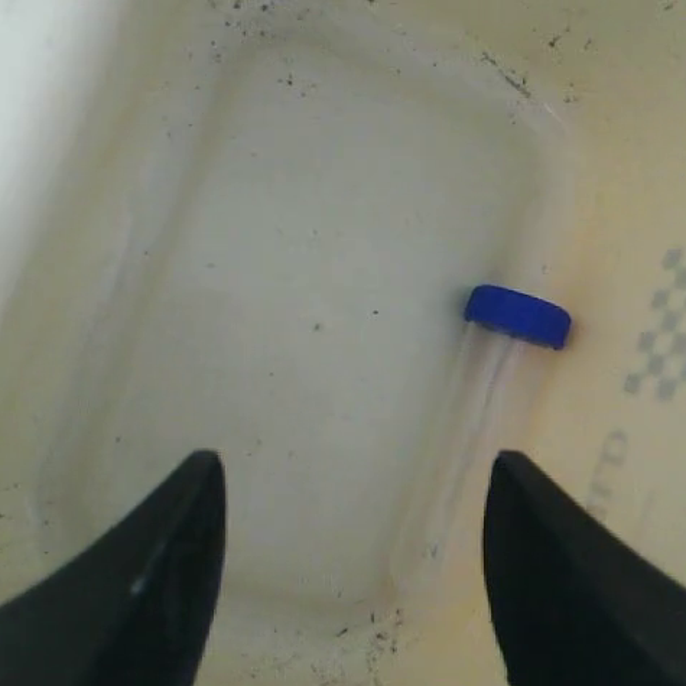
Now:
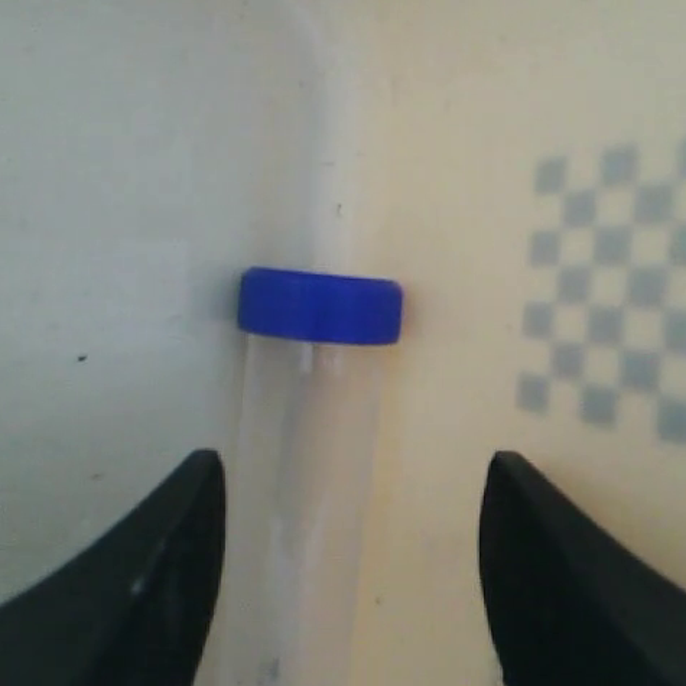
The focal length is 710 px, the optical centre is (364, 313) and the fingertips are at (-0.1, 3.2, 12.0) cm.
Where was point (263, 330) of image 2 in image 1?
[477, 319]
